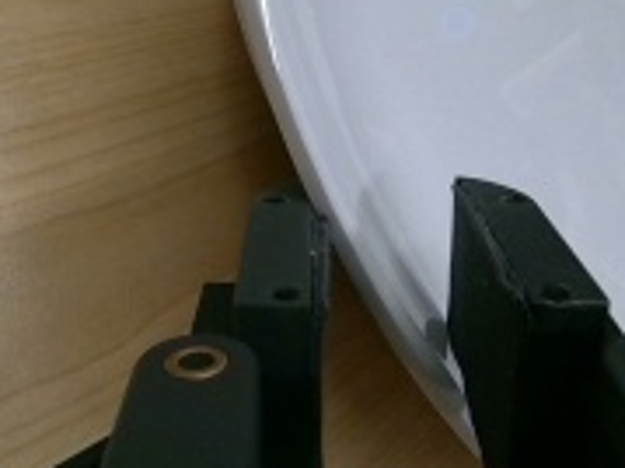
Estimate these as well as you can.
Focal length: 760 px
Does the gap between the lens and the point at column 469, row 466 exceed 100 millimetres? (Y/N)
Y
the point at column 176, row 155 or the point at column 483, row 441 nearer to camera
the point at column 483, row 441
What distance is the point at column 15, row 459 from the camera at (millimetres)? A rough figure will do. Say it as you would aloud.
one hundred two millimetres
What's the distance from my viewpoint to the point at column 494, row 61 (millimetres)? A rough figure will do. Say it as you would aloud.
one hundred ninety-three millimetres
